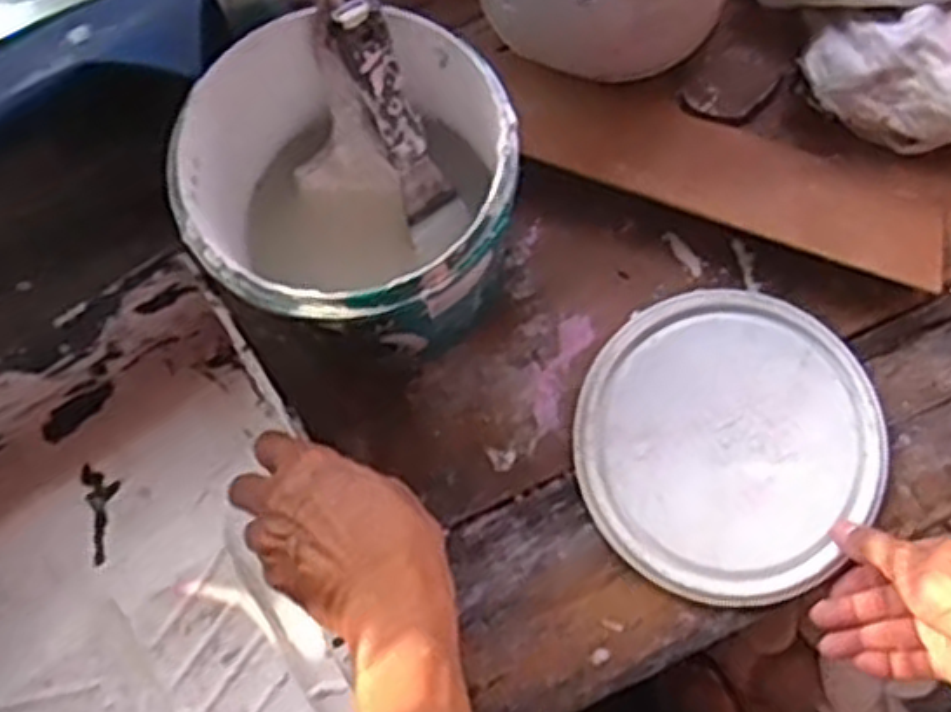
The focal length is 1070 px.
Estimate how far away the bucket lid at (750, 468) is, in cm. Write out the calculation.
Edges: (730, 289), (730, 609)
True size ≈ 19.2 cm
Apparent size = 609 − 289 = 320 px
Depth = focal length × true size ÷ apparent size = 1070 × 19.2 ÷ 320 = 64.2 cm
